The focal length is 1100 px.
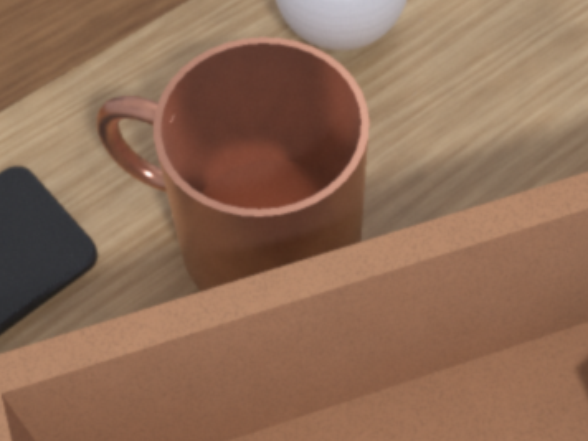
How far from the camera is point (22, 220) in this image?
1.706 feet

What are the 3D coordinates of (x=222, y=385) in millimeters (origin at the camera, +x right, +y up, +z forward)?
(-27, -62, 415)

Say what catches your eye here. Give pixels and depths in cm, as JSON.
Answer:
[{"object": "mug", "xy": [251, 156], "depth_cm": 53.3}]

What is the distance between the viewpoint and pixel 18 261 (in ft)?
1.670

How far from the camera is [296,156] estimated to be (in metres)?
0.532

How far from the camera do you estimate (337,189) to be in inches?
16.75

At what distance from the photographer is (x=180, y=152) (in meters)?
0.485

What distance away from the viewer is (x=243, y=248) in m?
0.443

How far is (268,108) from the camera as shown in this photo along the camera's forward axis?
50.0 centimetres

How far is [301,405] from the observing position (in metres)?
0.463

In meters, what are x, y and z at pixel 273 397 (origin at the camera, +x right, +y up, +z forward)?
(-0.008, -0.071, 0.443)
